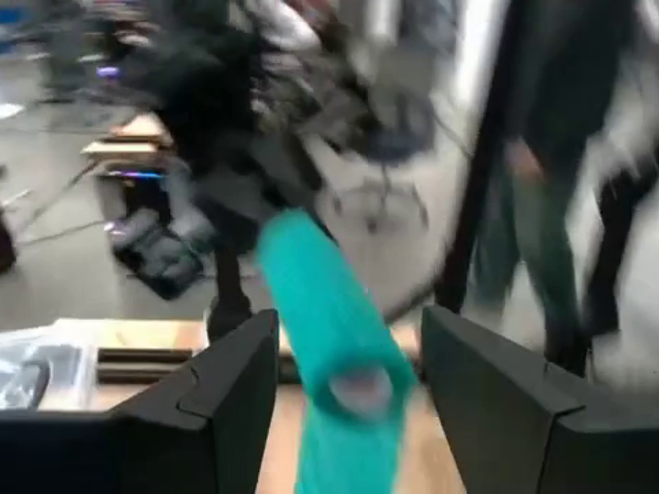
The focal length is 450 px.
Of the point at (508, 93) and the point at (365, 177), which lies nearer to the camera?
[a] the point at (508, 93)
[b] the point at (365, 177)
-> [a]
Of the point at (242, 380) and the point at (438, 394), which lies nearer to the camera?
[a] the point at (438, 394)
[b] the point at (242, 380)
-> [b]
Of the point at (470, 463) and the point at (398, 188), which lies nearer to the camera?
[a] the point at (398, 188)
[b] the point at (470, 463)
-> [b]
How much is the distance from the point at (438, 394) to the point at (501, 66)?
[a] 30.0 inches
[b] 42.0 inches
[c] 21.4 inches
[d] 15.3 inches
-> [c]
